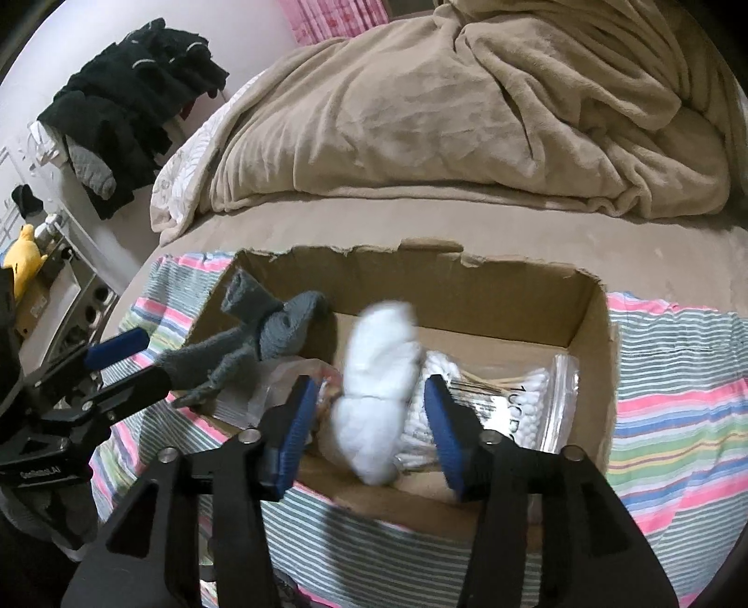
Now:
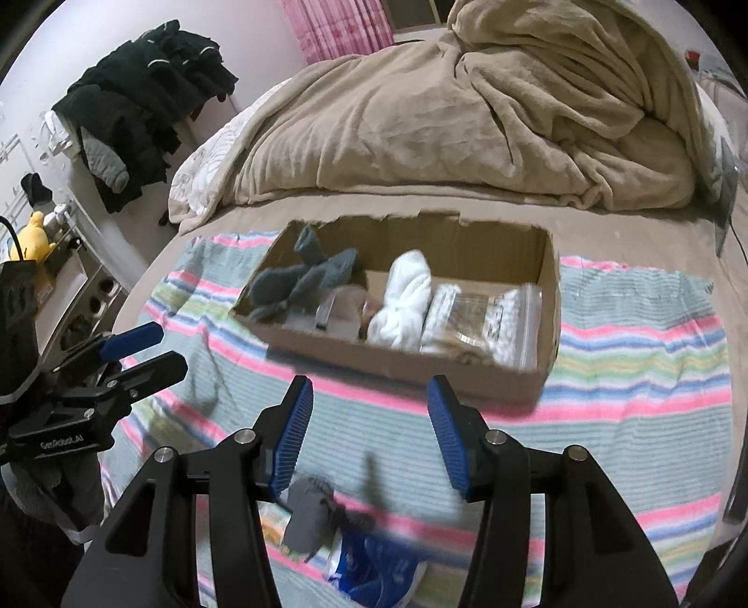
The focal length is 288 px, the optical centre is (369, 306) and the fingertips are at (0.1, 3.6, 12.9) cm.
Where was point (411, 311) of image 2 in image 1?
[385, 403]
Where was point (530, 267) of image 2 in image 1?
[566, 323]
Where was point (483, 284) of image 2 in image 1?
[497, 346]
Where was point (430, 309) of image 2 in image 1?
[413, 398]
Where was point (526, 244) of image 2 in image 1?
[564, 294]
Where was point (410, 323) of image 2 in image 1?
[383, 423]
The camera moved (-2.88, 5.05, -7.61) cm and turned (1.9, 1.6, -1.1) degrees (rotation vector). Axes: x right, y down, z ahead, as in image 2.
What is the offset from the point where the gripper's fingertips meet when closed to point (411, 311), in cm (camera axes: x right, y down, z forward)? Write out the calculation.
In image 1: (385, 403)
Lens distortion: small
Without the rotation = (385, 403) rotated by (-1.9, -1.6, 1.1) degrees = (375, 414)
Disparity in y = 414 − 311 = 103 px
Pixels from centre = 414 − 306 = 108 px
Depth = (focal length × move down − pixels from centre × move ahead) ÷ disparity = (288 × 5.05 − 108 × (-7.61)) ÷ 103 = (1454.4 − (-821.88)) ÷ 103 = 2276.28 ÷ 103 = 22.1 cm
Right of the camera = (x − centre x) × depth ÷ focal length = (411 − 369) × 22.1 ÷ 288 = 3.2 cm
Down from the camera = (y − centre y) × depth ÷ focal length = (311 − 306) × 22.1 ÷ 288 = 0.4 cm
From the fingertips = (right, down, depth) − fingertips = (3.2, 0.4, 22.1) − (0.1, 3.6, 12.9) = (3.1, -3.2, 9.2) cm
If I closed now, would that point be between the fingertips? no
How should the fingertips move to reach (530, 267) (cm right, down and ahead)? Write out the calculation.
In image 1: (566, 323)
Lens distortion: too large to triangulate
Depth ≈ 22.0 cm
Right of the camera ≈ 13.9 cm
Down from the camera ≈ -3.4 cm
From the fingertips = (right, down, depth) − fingertips = (13.9, -3.4, 22.0) − (0.1, 3.6, 12.9) = (13.8, -7.0, 9.1) cm
If I closed now, would that point be between the fingertips? no
